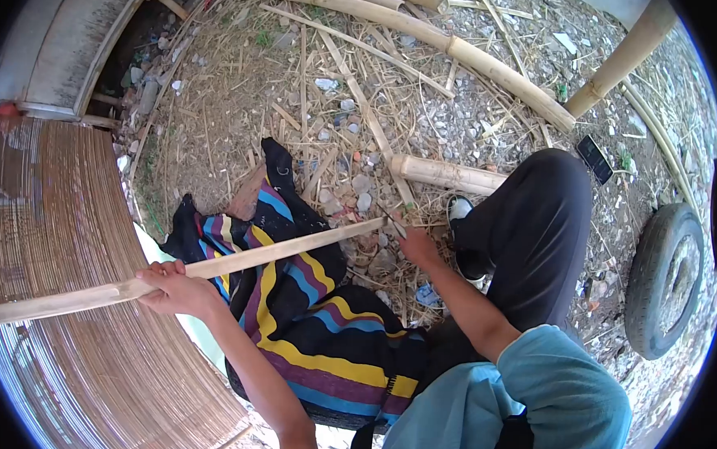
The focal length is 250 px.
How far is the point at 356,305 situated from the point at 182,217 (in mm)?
881

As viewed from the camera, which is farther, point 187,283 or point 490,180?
point 490,180

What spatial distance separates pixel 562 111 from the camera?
510mm

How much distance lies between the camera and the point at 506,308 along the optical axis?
0.32 metres

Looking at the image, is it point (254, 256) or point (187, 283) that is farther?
point (254, 256)

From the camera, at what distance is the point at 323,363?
39.0 cm

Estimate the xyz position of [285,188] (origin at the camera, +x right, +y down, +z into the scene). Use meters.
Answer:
(-0.229, -0.113, 0.759)

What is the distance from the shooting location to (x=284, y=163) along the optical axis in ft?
2.52

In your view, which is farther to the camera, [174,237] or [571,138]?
[174,237]

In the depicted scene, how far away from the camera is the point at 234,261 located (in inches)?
13.94

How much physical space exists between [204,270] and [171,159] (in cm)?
103.7

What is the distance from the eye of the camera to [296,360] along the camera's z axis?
383 mm

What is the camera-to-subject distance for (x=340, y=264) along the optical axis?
0.73 metres

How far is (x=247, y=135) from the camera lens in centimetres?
86.4

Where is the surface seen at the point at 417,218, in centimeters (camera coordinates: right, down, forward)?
(17.4, -1.7, 72.9)

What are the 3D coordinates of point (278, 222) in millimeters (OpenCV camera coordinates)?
(-255, -5, 768)

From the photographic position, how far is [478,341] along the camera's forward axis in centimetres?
32.5

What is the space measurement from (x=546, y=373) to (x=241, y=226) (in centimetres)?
92.9

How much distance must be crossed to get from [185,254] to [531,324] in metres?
1.16

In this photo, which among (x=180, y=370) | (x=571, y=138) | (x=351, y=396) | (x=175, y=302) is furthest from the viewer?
(x=180, y=370)

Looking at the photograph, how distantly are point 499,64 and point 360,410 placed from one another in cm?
93.4

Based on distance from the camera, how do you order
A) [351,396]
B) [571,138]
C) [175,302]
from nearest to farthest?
[175,302] < [351,396] < [571,138]

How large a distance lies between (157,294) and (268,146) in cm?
68.7
